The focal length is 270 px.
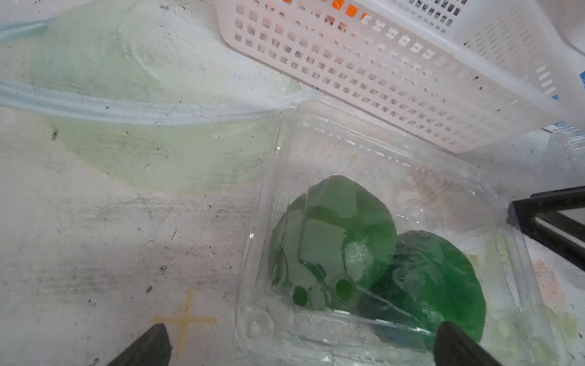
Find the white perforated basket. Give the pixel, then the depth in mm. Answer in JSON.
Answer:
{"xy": [388, 57], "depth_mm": 204}

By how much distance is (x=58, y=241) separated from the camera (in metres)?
0.147

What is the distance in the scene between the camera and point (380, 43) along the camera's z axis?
19.6cm

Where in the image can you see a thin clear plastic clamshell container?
[388, 141]

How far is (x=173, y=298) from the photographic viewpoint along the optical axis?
0.151m

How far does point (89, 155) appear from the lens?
0.560 feet

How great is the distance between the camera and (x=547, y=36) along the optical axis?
25.8 cm

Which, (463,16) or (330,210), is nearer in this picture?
(330,210)

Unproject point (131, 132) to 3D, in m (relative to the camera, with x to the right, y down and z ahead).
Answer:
(-0.106, -0.031, 0.185)

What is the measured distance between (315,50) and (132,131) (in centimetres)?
14.6

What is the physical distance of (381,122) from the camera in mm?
272

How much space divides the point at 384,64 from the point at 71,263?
0.234 metres

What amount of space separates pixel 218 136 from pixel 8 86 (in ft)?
0.406

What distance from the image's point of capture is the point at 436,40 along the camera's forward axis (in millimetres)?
173

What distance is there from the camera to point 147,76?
8.21 inches

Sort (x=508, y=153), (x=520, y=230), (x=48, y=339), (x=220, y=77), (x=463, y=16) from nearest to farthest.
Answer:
(x=48, y=339), (x=520, y=230), (x=220, y=77), (x=508, y=153), (x=463, y=16)

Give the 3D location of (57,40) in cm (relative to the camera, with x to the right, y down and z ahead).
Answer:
(-16.3, -9.3, 19.9)

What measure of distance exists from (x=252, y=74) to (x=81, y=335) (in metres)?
0.203

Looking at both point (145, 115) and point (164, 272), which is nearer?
point (164, 272)
